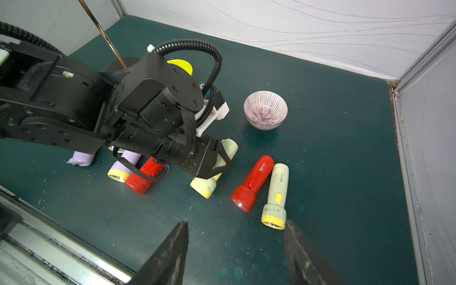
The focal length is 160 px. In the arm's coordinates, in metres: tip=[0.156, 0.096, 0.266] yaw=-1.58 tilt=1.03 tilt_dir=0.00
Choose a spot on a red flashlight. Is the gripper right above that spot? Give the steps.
Red flashlight: pixel (244, 195)
Spot straight below the gripper: (235, 243)
Error right in the image: about 0.018 m
Error up in the image: about 0.075 m
Image right, in the arm's axes = (cos(yaw), sin(yaw)) = (cos(-1.58), sin(-1.58)) = (-0.009, -1.000)
Image up, in the arm's axes = (-sin(yaw), cos(yaw)) = (1.000, -0.009)
Move = error right * image right + error up * image up = 0.018 * (-0.009, -1.000) + 0.075 * (1.000, -0.009) = (0.075, -0.019) m
New position = tip + move = (0.156, 0.096) + (0.075, -0.019) = (0.231, 0.077) m
Length of the move = sqrt(0.075^2 + (-0.019)^2) = 0.077 m
Lined up (within 0.02 m)? 0.077 >= 0.02, so no
